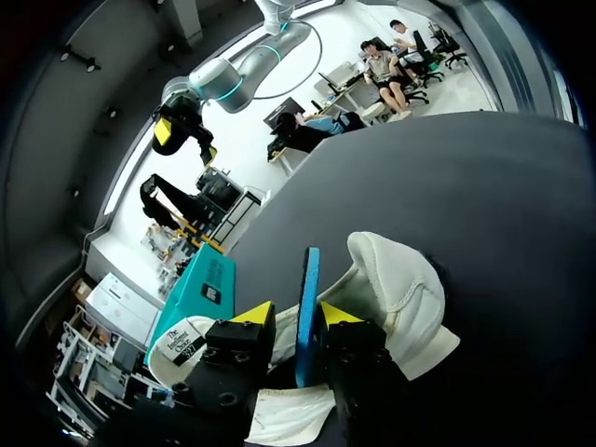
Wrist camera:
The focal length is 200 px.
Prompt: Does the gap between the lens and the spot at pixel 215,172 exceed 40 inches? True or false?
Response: True

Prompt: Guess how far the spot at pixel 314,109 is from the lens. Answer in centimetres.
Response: I'd say 271.0 centimetres.

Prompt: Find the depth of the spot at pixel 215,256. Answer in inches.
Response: 24.3 inches or so.

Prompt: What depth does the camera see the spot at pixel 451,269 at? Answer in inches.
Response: It's roughly 5.7 inches from the lens.

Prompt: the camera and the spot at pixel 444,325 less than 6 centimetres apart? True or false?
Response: False

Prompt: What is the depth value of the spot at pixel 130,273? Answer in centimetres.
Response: The depth is 239.9 centimetres.

